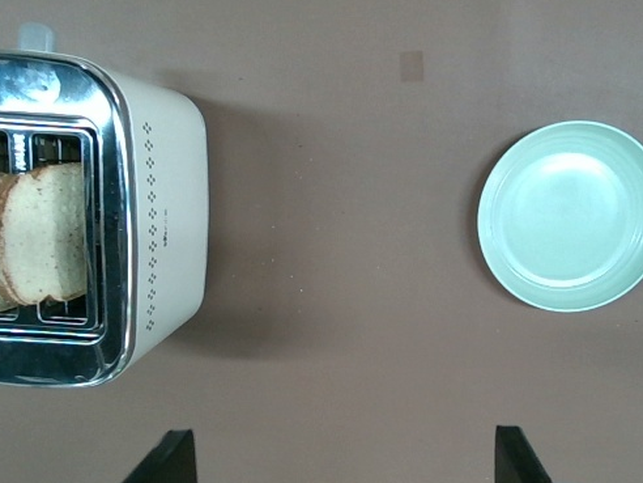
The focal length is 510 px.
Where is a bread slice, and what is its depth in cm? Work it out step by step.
Location: (34, 228)
Edges: (31, 170), (36, 302)
Span in pixels = √((36 − 31)² + (302 − 170)²) = 132 px
Real span ≈ 9.5 cm
Depth = focal length × real span / span in pixels = 510 × 9.5 / 132 = 36.7 cm
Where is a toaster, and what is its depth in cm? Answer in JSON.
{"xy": [34, 110], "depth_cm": 35.1}
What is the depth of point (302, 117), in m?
0.528
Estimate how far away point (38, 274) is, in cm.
36.1
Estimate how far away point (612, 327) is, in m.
0.565
